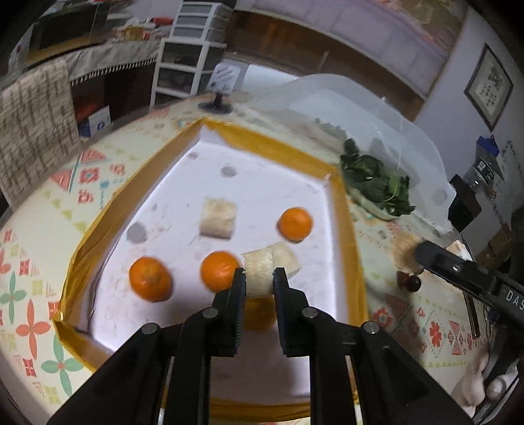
### Because of the yellow-rimmed tray at (97, 245), which side of the frame is the safe lane, left or right?
right

### For the yellow-rimmed tray at (97, 245) to come early in a sideways sweep across the picture, which side should the sweep start on, right or left?
left

